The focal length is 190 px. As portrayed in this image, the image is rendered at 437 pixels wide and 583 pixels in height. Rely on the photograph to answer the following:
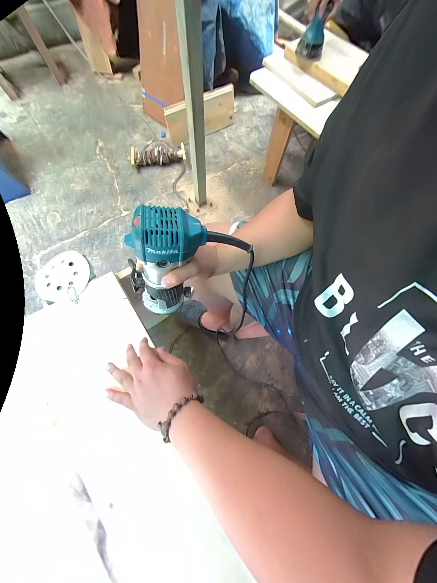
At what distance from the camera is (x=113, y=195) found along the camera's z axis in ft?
3.887

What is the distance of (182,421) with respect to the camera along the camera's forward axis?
26.6 cm

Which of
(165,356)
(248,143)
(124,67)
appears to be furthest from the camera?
(124,67)

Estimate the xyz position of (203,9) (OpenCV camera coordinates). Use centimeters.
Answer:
(-8.0, -146.9, 101.1)

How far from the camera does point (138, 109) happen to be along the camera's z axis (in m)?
1.468

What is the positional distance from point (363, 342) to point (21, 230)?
5.144ft

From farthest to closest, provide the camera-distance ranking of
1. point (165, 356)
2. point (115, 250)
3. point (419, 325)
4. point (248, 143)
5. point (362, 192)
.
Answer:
point (248, 143), point (115, 250), point (165, 356), point (362, 192), point (419, 325)

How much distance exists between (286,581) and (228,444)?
102 millimetres

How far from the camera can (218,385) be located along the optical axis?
869mm

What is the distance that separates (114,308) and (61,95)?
2.084 m

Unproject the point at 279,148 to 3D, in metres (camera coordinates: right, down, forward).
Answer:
(0.337, -0.795, 1.078)

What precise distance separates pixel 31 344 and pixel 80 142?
1.486 metres

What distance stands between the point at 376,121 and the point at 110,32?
2.252 meters

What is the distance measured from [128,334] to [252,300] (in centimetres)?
28.6

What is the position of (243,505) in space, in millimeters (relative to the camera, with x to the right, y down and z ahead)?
(24, 203, 184)

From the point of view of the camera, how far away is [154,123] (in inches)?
55.79

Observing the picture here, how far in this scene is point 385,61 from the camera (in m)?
0.156

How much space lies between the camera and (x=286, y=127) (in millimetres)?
967

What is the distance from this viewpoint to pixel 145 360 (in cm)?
32.7

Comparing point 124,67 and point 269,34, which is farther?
point 124,67

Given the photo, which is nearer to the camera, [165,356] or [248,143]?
[165,356]

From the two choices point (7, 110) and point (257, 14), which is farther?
point (7, 110)

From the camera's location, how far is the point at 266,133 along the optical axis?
4.569 feet
